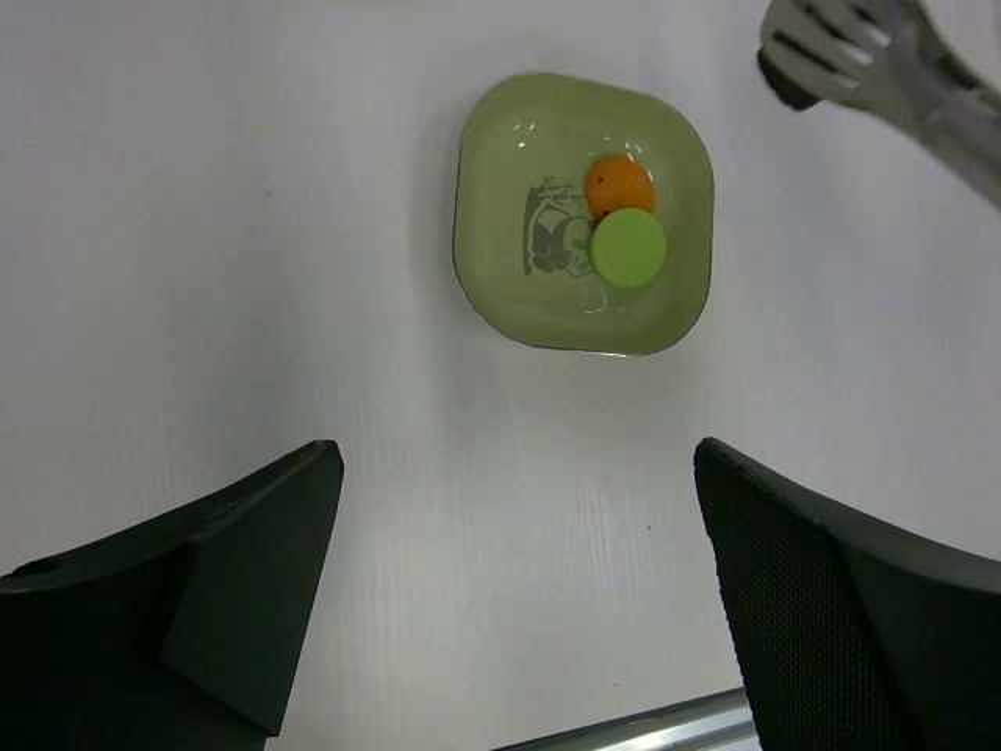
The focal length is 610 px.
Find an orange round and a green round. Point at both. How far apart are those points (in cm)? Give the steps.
Orange round: pixel (617, 183), depth ≈ 34.3 cm
Green round: pixel (631, 241), depth ≈ 33.7 cm
Difference across the image ≈ 3.5 cm
Depth difference = 34.3 - 33.7 = 0.6 cm
Total distance = sqrt(difference across the image^2 + depth difference^2) = sqrt(3.5^2 + 0.6^2) = 3.6 cm
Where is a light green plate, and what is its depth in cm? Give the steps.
Location: (540, 129)
Edges: (573, 348), (597, 83)
Apparent size = sqrt((597 - 573)^2 + (348 - 83)^2) = 266 px
Actual size ≈ 14.0 cm
Distance = focal length * actual size / apparent size = 610 * 14.0 / 266 = 32.1 cm
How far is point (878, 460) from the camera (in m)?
0.395
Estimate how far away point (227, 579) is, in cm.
9.4
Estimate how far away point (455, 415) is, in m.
0.321
